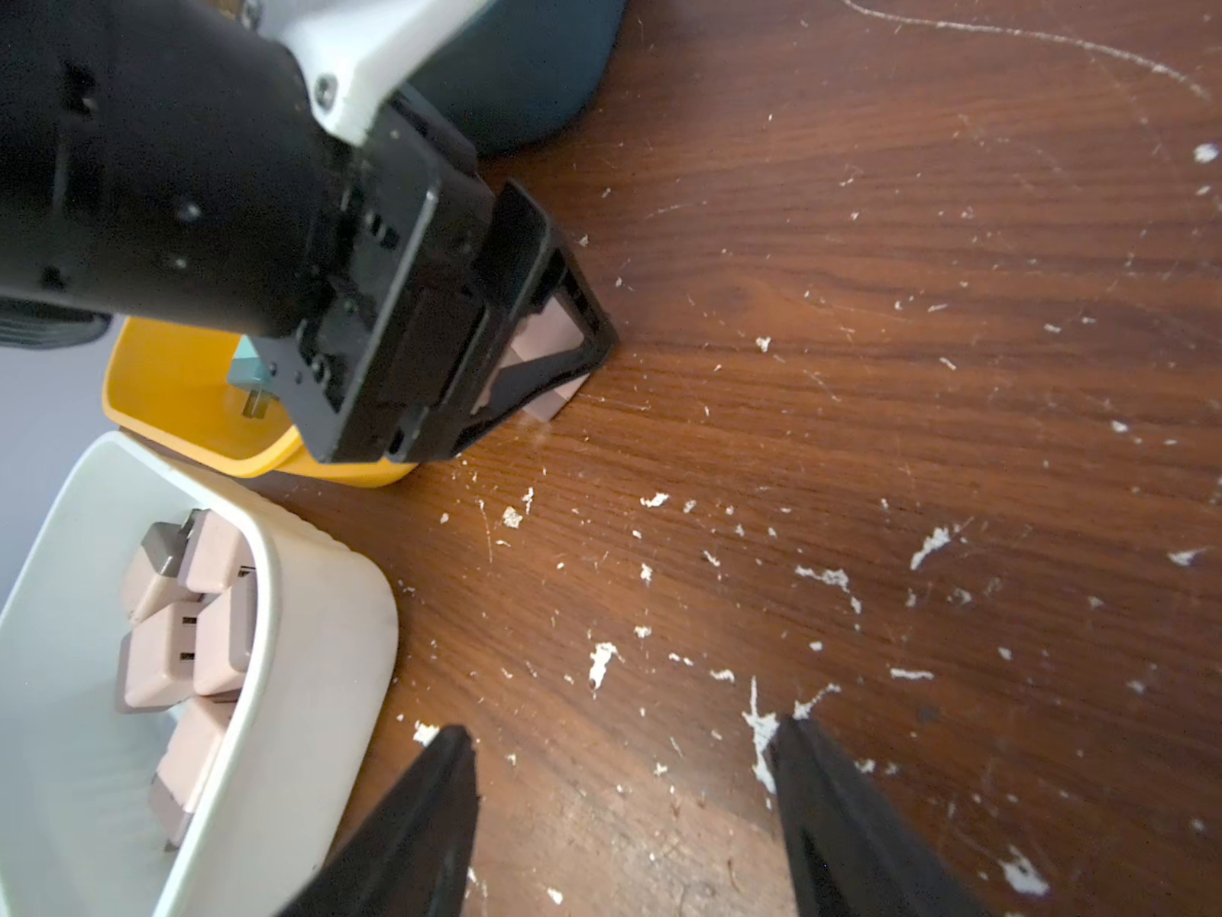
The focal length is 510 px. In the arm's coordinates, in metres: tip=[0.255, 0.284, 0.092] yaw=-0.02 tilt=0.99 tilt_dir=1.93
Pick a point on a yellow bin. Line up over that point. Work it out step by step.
Yellow bin: at (169, 396)
Where the gripper would land: (731, 739)
Gap right in the image: about -0.328 m
Gap up in the image: about 0.174 m
Image right, in the arm's axes = (cos(yaw), sin(yaw)) = (cos(-0.02), sin(-0.02)) = (1.000, -0.020)
Image up, in the arm's axes = (-sin(yaw), cos(yaw)) = (0.020, 1.000)
Move = gap right * image right + gap up * image up = -0.328 * (1.000, -0.020) + 0.174 * (0.020, 1.000) = (-0.325, 0.181) m
Goal = tip + move = (0.255, 0.284) + (-0.325, 0.181) = (-0.070, 0.465) m
Distance to move = sqrt((-0.325)^2 + 0.181^2) = 0.372 m
Lined up to begin with (within 0.02 m)? 0.372 >= 0.02, so no
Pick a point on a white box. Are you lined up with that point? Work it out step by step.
White box: at (58, 759)
Where the gripper would land: (731, 739)
Gap right in the image: about -0.342 m
Gap up in the image: about -0.016 m
Image right, in the arm's axes = (cos(yaw), sin(yaw)) = (cos(-0.02), sin(-0.02)) = (1.000, -0.020)
Image up, in the arm's axes = (-sin(yaw), cos(yaw)) = (0.020, 1.000)
Move = gap right * image right + gap up * image up = -0.342 * (1.000, -0.020) + (-0.016) * (0.020, 1.000) = (-0.342, -0.009) m
Goal = tip + move = (0.255, 0.284) + (-0.342, -0.009) = (-0.087, 0.275) m
Distance to move = sqrt((-0.342)^2 + (-0.009)^2) = 0.342 m
Lined up (within 0.02 m)? 0.342 >= 0.02, so no
